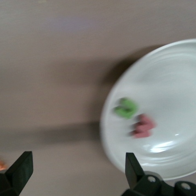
The distance separating the plate at 172,82 and pixel 165,102 is roughly one inch.
In this photo, of the plate at 172,82 and pixel 70,30, the one closer to the camera is pixel 70,30.
The distance between the lens and pixel 13,16 is six inches.
